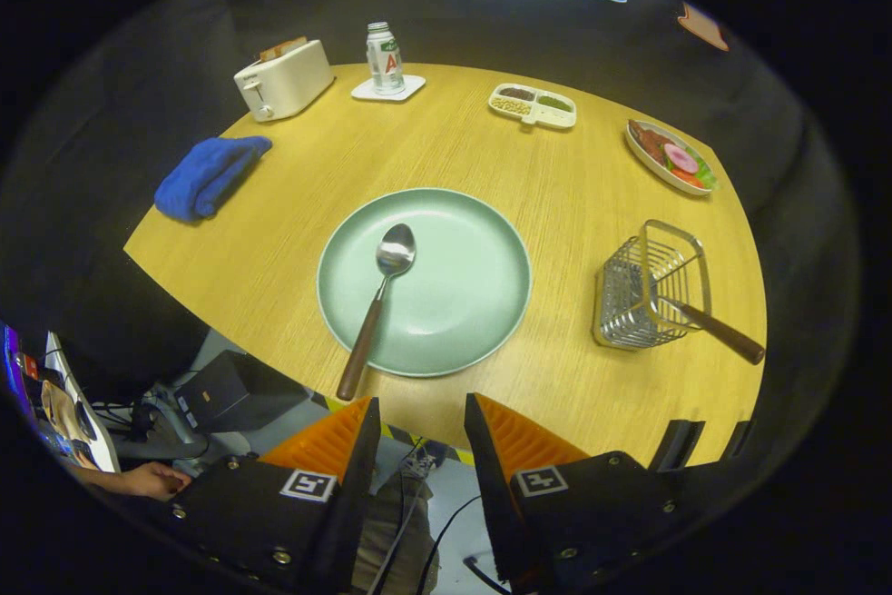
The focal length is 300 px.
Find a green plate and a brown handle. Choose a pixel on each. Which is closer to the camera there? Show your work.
Green plate: at (458, 298), depth ≈ 28.7 cm
Brown handle: at (357, 361), depth ≈ 22.4 cm
Depths: 22.4 < 28.7
Closer: brown handle
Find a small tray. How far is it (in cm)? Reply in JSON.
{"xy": [531, 112], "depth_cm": 39.6}
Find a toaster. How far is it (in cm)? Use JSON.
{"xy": [281, 83], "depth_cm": 38.9}
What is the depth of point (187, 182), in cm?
33.6
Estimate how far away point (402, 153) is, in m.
0.39
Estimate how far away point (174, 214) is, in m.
0.36
